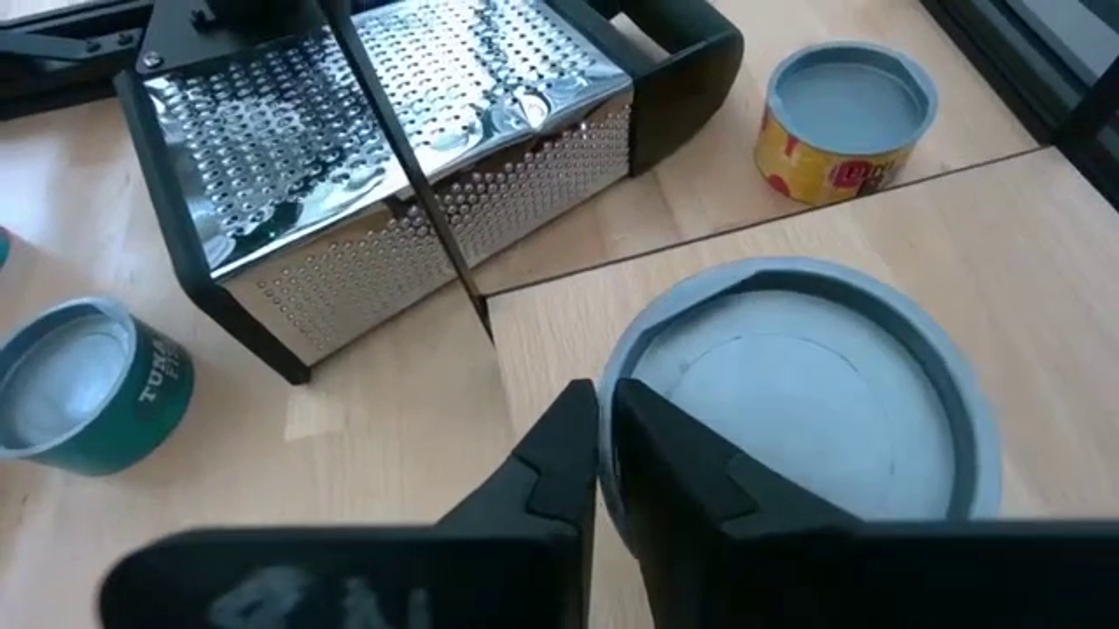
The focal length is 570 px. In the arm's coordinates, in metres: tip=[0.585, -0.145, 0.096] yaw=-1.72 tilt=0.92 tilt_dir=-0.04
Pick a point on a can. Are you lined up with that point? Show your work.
Can: at (848, 116)
Going straight down, the gripper lands at: (631, 518)
Gap right in the picture ~ 0.098 m
Gap up in the picture ~ 0.147 m
Picture right, in the arm's axes = (cos(yaw), sin(yaw)) = (cos(-1.72), sin(-1.72)) = (-0.149, -0.989)
Picture up, in the arm's axes = (-sin(yaw), cos(yaw)) = (0.989, -0.149)
Move = gap right * picture right + gap up * picture up = 0.098 * (-0.149, -0.989) + 0.147 * (0.989, -0.149) = (0.131, -0.119) m
Goal = tip + move = (0.585, -0.145) + (0.131, -0.119) = (0.716, -0.264) m
Distance to move = sqrt(0.131**2 + (-0.119)**2) = 0.177 m
Lined up (within 0.02 m)? 0.177 >= 0.02, so no
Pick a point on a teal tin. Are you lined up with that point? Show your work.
Teal tin: at (95, 373)
Going straight down, the gripper lands at: (631, 518)
Gap right in the picture ~ -0.201 m
Gap up in the picture ~ 0.053 m
Picture right, in the arm's axes = (cos(yaw), sin(yaw)) = (cos(-1.72), sin(-1.72)) = (-0.149, -0.989)
Picture up, in the arm's axes = (-sin(yaw), cos(yaw)) = (0.989, -0.149)
Move = gap right * picture right + gap up * picture up = -0.201 * (-0.149, -0.989) + 0.053 * (0.989, -0.149) = (0.082, 0.191) m
Goal = tip + move = (0.585, -0.145) + (0.082, 0.191) = (0.667, 0.046) m
Distance to move = sqrt(0.082**2 + 0.191**2) = 0.208 m
Lined up (within 0.02 m)? 0.208 >= 0.02, so no
